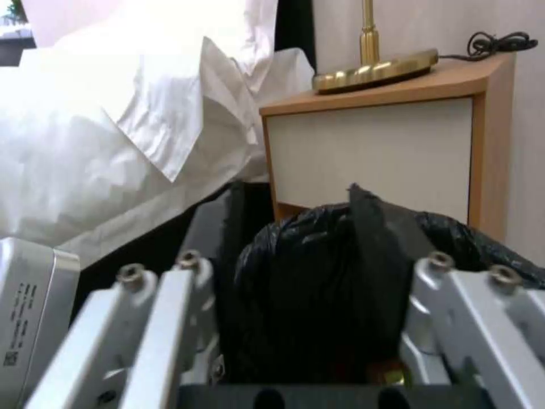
**Camera-to-spot at x=334, y=24 range?**
83.2 cm

**Depth estimate for the spot at x=502, y=29, please.**
59.7 cm

**What is the depth value of the spot at x=487, y=166?**
38.0 cm

**Which of the spot at x=439, y=204 or the spot at x=325, y=84 is the shorter distance from the camera?**
The spot at x=439, y=204

**Is the spot at x=311, y=19 nearer to the camera than the spot at x=96, y=133, or the other way round?**
The spot at x=96, y=133

